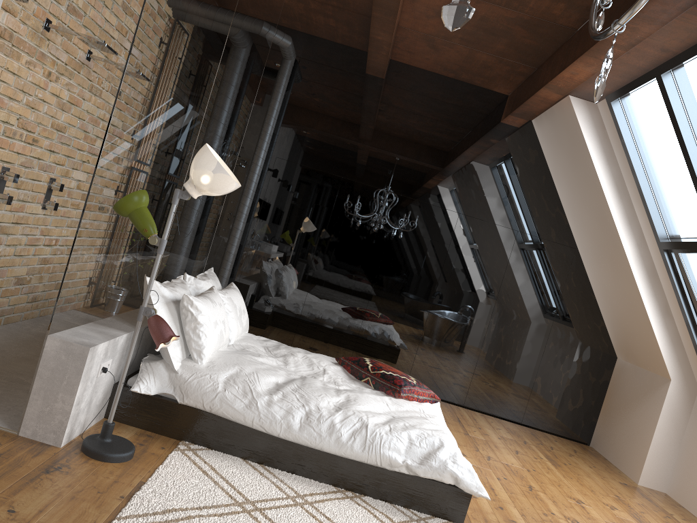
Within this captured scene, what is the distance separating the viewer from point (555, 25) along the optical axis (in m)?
4.56

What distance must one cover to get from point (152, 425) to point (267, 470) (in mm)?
682

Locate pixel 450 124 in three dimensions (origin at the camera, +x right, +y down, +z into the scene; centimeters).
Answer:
(110, -147, 650)

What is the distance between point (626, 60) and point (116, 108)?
355 cm

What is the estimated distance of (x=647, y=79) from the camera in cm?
449

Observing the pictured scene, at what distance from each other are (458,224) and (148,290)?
422 cm

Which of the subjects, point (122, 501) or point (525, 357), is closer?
point (122, 501)

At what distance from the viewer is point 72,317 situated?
3042 mm

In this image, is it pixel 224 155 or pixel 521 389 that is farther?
pixel 521 389

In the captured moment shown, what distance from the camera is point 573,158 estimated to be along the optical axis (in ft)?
19.0

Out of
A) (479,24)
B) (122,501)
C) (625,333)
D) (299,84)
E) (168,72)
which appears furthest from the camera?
(299,84)

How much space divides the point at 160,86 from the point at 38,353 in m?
2.09

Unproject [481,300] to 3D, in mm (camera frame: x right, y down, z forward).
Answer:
(1444, 425, 6548)

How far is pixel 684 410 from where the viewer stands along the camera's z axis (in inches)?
216

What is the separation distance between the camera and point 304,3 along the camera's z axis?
222 inches

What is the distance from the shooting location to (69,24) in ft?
13.6

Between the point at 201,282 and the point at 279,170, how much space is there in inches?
96.6

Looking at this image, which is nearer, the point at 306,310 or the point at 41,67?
the point at 41,67

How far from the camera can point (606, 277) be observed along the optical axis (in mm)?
6077

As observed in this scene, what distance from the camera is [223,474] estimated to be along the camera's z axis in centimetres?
307

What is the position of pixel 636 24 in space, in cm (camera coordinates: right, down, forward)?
(172, -141, 360)

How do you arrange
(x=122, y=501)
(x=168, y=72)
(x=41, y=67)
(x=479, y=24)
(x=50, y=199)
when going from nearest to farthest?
(x=122, y=501) < (x=168, y=72) < (x=41, y=67) < (x=50, y=199) < (x=479, y=24)

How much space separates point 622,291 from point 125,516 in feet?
16.2
